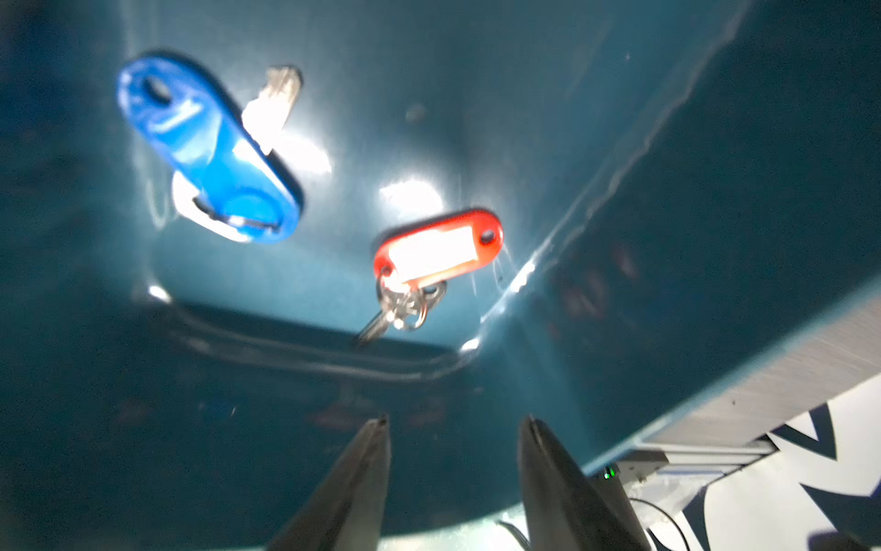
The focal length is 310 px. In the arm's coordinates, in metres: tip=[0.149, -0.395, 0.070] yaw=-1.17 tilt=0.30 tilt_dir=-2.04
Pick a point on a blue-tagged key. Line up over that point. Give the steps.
Blue-tagged key: pixel (209, 147)
Where the gripper would land: (424, 315)
Gap right in the image ≈ -0.051 m
Gap up in the image ≈ 0.072 m
Image right, in the arm's axes = (cos(yaw), sin(yaw)) = (cos(-1.17), sin(-1.17)) = (0.390, -0.921)
Image up, in the arm's axes = (-sin(yaw), cos(yaw)) = (0.921, 0.390)
Move = gap right * image right + gap up * image up = -0.051 * (0.390, -0.921) + 0.072 * (0.921, 0.390) = (0.046, 0.075) m
Goal = tip + move = (0.149, -0.395) + (0.046, 0.075) = (0.195, -0.320) m
Distance to move = sqrt(0.046^2 + 0.075^2) = 0.088 m
Lined up before moving (within 0.02 m)? 0.088 >= 0.02, so no
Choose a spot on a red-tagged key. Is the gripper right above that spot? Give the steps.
Red-tagged key: pixel (439, 251)
Where the gripper would land: (424, 315)
Gap right in the image ≈ 0.007 m
Gap up in the image ≈ 0.033 m
Image right, in the arm's axes = (cos(yaw), sin(yaw)) = (cos(-1.17), sin(-1.17)) = (0.390, -0.921)
Image up, in the arm's axes = (-sin(yaw), cos(yaw)) = (0.921, 0.390)
Move = gap right * image right + gap up * image up = 0.007 * (0.390, -0.921) + 0.033 * (0.921, 0.390) = (0.033, 0.006) m
Goal = tip + move = (0.149, -0.395) + (0.033, 0.006) = (0.182, -0.389) m
Distance to move = sqrt(0.033^2 + 0.006^2) = 0.034 m
Lined up (within 0.02 m)? 0.034 >= 0.02, so no
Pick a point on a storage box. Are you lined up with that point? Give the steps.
Storage box: pixel (692, 213)
Where the gripper would land: (424, 315)
Gap right in the image ≈ 0.075 m
Gap up in the image ≈ 0.055 m
Image right, in the arm's axes = (cos(yaw), sin(yaw)) = (cos(-1.17), sin(-1.17)) = (0.390, -0.921)
Image up, in the arm's axes = (-sin(yaw), cos(yaw)) = (0.921, 0.390)
Move = gap right * image right + gap up * image up = 0.075 * (0.390, -0.921) + 0.055 * (0.921, 0.390) = (0.080, -0.048) m
Goal = tip + move = (0.149, -0.395) + (0.080, -0.048) = (0.229, -0.443) m
Distance to move = sqrt(0.080^2 + (-0.048)^2) = 0.093 m
Lined up (within 0.02 m)? 0.093 >= 0.02, so no
